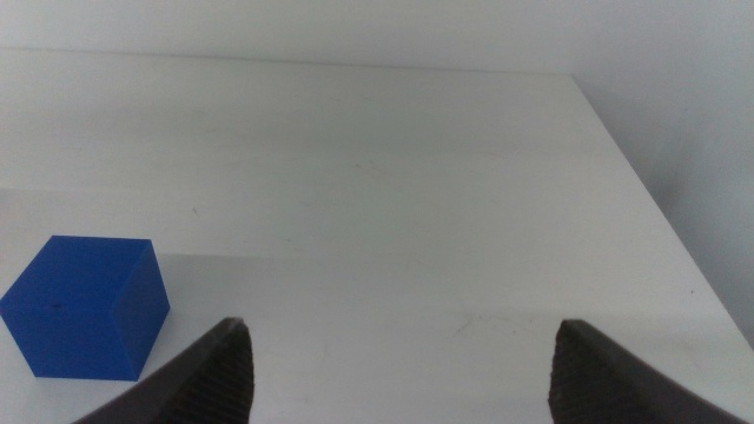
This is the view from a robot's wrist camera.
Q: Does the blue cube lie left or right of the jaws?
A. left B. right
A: A
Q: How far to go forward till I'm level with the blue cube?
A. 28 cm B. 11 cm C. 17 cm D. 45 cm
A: B
